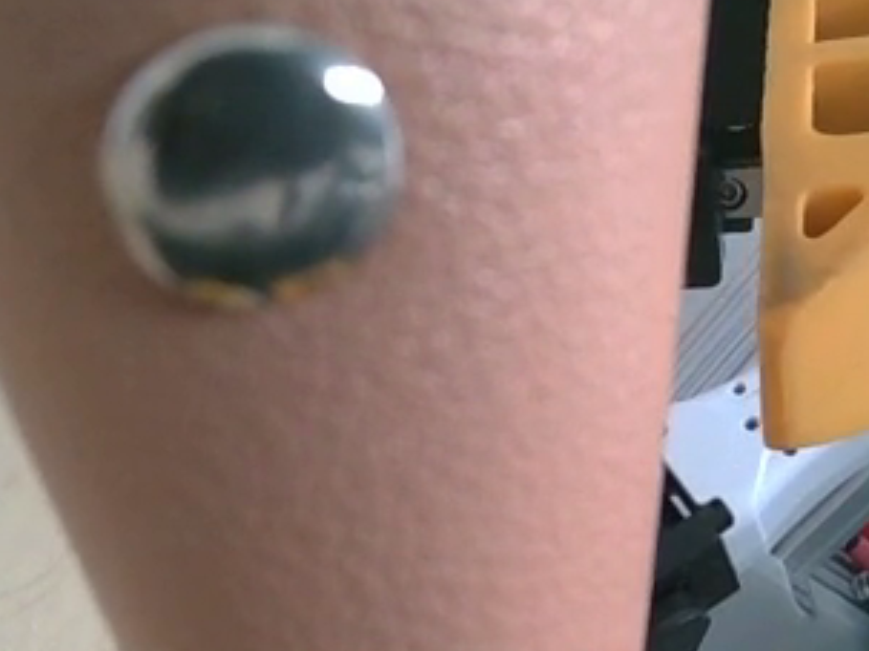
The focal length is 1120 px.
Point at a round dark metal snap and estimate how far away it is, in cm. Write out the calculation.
Location: (250, 162)
Endpoints: (107, 208), (393, 113)
Apparent size = √((393 − 107)² + (208 − 113)²) = 301 px
Physical size ≈ 1.2 cm
Depth = focal length × physical size / apparent size = 1120 × 1.2 / 301 = 4.5 cm
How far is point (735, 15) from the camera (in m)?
0.15
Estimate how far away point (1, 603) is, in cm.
41.6
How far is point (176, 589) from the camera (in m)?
0.05
